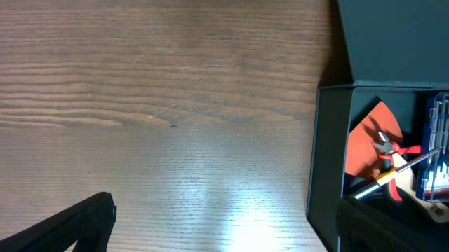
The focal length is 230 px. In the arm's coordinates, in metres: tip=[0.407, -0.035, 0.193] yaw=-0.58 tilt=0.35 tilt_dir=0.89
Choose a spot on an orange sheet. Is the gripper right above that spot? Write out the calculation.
Orange sheet: pixel (379, 121)
Spot straight below the gripper: (219, 136)
Gap right in the picture ≈ 0.199 m
Gap up in the picture ≈ 0.023 m
Picture right, in the arm's axes = (cos(yaw), sin(yaw)) = (cos(-0.58), sin(-0.58)) = (0.836, -0.548)
Picture up, in the arm's axes = (-sin(yaw), cos(yaw)) = (0.548, 0.836)
Move = gap right × picture right + gap up × picture up = 0.199 × (0.836, -0.548) + 0.023 × (0.548, 0.836) = (0.179, -0.090) m
Goal = tip + move = (0.407, -0.035) + (0.179, -0.090) = (0.586, -0.125) m
Distance to move = √(0.179² + (-0.090)²) = 0.200 m
Lined up (within 0.02 m)? 0.200 ≥ 0.02, so no
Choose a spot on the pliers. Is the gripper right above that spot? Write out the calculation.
Pliers: pixel (389, 148)
Spot straight below the gripper: (219, 136)
Gap right in the picture ≈ 0.198 m
Gap up in the picture ≈ -0.007 m
Picture right, in the arm's axes = (cos(yaw), sin(yaw)) = (cos(-0.58), sin(-0.58)) = (0.836, -0.548)
Picture up, in the arm's axes = (-sin(yaw), cos(yaw)) = (0.548, 0.836)
Move = gap right × picture right + gap up × picture up = 0.198 × (0.836, -0.548) + (-0.007) × (0.548, 0.836) = (0.162, -0.114) m
Goal = tip + move = (0.407, -0.035) + (0.162, -0.114) = (0.569, -0.149) m
Distance to move = √(0.162² + (-0.114)²) = 0.198 m
Lined up (within 0.02 m)? 0.198 ≥ 0.02, so no
